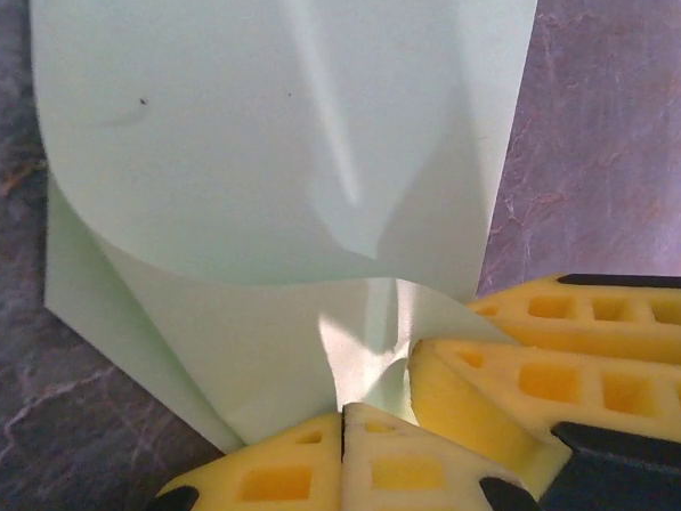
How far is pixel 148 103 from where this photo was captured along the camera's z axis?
0.199 feet

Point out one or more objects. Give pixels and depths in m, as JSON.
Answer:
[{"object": "paper", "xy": [270, 138], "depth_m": 0.074}]

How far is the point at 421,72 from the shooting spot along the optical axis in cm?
9.7

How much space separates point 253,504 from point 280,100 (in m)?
0.061

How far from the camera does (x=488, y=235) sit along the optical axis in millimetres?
127

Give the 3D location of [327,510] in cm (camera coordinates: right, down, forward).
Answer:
(-0.2, 3.3, 5.7)

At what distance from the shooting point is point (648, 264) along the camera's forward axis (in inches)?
9.92

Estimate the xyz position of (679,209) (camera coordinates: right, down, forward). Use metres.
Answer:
(0.221, -0.030, 0.288)

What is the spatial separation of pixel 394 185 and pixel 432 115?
20 millimetres

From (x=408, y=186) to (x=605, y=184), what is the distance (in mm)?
130

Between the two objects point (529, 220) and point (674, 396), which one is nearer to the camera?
point (674, 396)

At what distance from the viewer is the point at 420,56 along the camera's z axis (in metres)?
0.096

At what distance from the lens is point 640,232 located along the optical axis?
0.232 m

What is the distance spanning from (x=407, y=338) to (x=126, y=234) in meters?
0.065

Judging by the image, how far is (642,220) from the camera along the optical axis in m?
0.233

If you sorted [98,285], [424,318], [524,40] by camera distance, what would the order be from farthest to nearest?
[524,40] > [424,318] > [98,285]

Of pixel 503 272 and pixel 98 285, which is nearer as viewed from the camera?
pixel 98 285

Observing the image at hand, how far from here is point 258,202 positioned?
7.5cm
